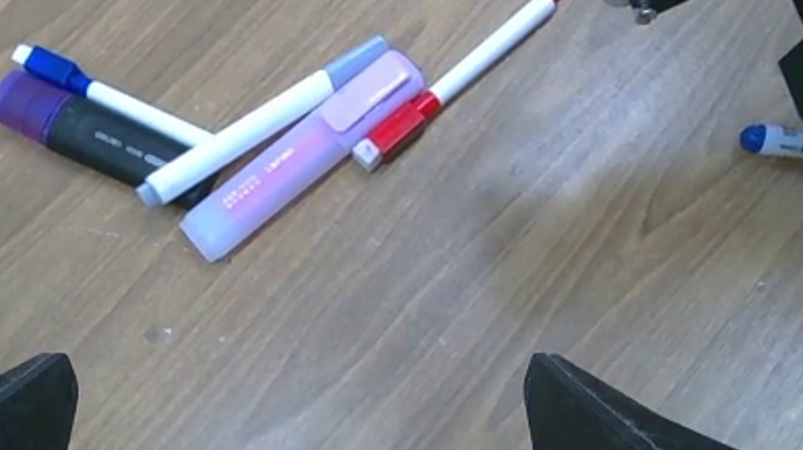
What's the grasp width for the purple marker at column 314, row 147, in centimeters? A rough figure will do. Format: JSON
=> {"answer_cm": 2}
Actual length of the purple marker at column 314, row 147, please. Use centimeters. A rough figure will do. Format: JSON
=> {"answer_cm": 12}
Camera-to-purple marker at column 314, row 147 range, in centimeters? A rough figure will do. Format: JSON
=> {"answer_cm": 33}
